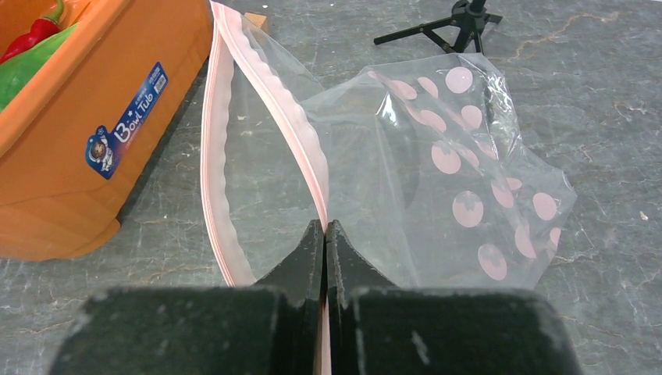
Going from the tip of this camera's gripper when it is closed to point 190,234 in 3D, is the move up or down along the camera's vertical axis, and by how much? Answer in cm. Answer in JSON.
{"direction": "down", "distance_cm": 3.0}

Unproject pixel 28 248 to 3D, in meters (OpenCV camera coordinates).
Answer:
(-0.238, 0.047, 0.265)

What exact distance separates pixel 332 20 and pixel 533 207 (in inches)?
14.05

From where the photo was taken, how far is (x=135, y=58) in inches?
11.30

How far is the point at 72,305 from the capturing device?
1.012ft

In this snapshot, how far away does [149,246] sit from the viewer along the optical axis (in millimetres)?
333

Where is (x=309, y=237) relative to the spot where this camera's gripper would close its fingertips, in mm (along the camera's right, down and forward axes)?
(-5, 0, -29)

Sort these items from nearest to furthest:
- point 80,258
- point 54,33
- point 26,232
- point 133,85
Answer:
point 26,232, point 133,85, point 80,258, point 54,33

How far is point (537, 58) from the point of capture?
449 millimetres

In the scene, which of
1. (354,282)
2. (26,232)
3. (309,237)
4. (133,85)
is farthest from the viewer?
(133,85)

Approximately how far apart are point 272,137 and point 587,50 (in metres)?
0.443

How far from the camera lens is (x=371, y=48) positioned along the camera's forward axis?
17.92 inches

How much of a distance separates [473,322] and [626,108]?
0.531 metres

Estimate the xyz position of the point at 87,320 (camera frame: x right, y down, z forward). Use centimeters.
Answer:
(-2.3, 1.3, 3.2)

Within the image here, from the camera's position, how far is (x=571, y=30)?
47.4cm

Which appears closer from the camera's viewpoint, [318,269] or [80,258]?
[318,269]

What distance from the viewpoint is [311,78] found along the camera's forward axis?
1.408ft

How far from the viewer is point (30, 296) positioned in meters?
0.312

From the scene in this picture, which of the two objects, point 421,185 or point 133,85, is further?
point 421,185

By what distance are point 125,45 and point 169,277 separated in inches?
8.15

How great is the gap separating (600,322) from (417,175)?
0.699 ft

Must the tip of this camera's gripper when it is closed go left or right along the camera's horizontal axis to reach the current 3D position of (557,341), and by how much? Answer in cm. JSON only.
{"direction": "right", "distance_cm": 2.3}

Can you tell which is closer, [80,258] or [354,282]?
[354,282]

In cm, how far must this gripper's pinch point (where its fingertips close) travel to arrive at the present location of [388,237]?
20.0

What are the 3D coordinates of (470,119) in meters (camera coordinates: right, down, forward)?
(0.167, -0.082, 0.398)

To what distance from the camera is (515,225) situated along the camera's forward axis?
0.343 meters

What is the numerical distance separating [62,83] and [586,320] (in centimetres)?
46.0
